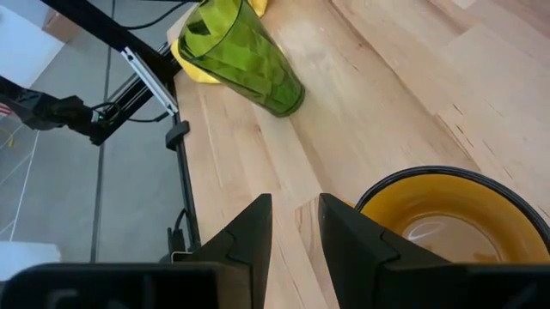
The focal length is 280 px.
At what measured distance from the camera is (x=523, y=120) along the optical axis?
0.243m

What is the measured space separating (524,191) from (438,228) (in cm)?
7.1

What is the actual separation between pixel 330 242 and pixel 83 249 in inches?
102.59

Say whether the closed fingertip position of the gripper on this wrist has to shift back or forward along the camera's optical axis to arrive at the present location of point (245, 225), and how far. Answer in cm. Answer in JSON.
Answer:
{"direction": "back", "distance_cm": 3.2}

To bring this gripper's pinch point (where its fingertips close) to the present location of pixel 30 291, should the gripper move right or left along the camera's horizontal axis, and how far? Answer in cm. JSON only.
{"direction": "left", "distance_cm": 4.2}

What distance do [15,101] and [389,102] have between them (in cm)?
67.3

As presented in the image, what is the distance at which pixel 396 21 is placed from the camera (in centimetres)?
35.0

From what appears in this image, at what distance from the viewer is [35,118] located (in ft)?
1.848

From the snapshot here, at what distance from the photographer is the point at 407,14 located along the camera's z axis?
34.4 centimetres

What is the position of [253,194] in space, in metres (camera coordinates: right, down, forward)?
(-0.027, 0.051, 0.376)

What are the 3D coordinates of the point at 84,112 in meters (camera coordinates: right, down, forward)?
(-0.429, -0.100, 0.634)

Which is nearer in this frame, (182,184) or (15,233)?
(182,184)

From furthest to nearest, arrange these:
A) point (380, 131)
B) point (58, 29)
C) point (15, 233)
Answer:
point (58, 29) → point (15, 233) → point (380, 131)

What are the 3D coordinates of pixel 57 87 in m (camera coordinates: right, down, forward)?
(-2.923, -0.942, 3.766)

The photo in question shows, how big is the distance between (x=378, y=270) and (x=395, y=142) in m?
0.263

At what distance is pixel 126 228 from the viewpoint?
192.8 cm

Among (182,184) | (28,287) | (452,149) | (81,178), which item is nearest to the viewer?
(28,287)

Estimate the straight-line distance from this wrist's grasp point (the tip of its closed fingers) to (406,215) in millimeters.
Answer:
172

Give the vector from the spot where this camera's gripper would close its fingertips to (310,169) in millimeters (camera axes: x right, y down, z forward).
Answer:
(35, -3, 233)

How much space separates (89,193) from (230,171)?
249.1 centimetres

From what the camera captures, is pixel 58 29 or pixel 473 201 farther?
pixel 58 29

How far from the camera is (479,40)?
11.32 inches

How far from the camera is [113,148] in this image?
2.453m

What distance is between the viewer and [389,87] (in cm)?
32.3

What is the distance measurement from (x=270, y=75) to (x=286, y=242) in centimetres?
19.4

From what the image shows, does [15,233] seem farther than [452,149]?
Yes

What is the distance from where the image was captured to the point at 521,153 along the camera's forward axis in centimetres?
23.7
